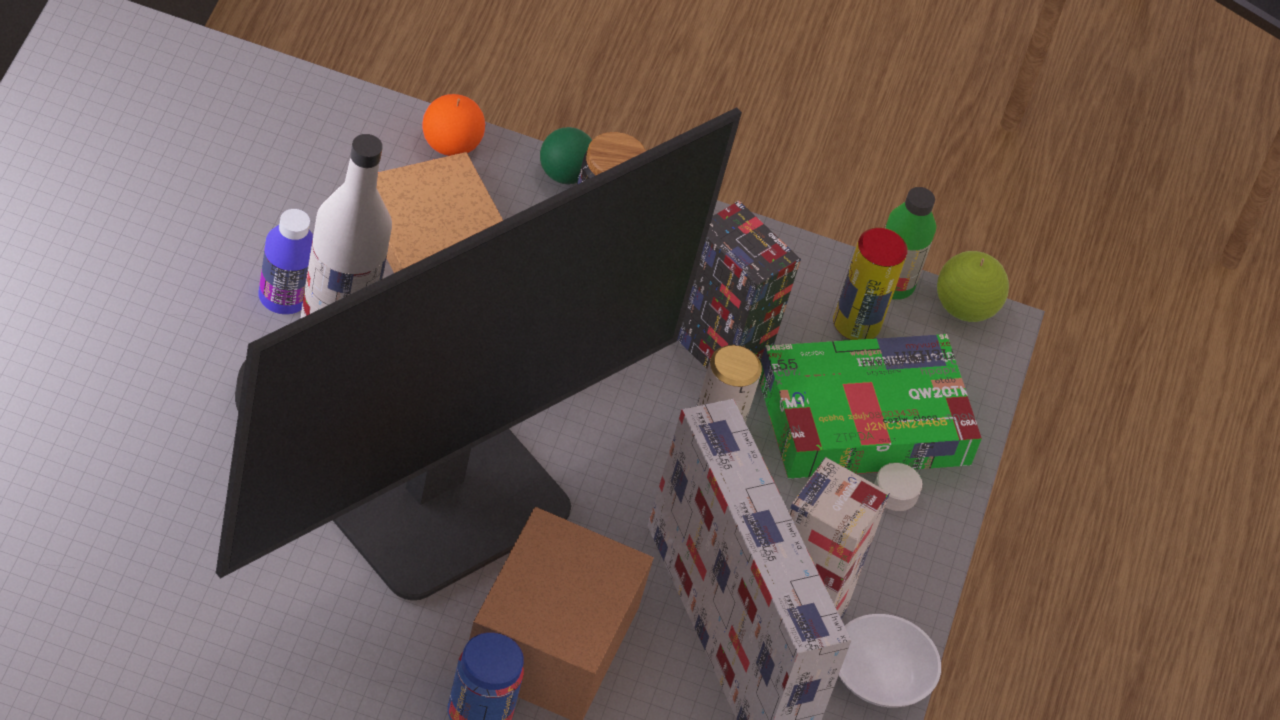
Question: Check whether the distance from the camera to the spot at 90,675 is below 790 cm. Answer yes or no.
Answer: Yes

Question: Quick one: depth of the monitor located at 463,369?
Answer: Around 355 cm

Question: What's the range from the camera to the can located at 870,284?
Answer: Around 389 cm

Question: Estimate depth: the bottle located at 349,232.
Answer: Around 367 cm

